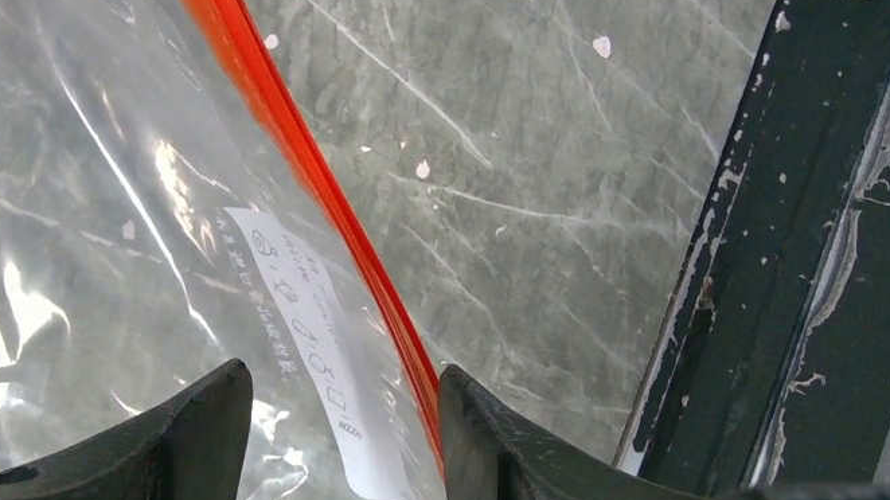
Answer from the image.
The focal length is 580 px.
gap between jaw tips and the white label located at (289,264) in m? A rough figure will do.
0.13

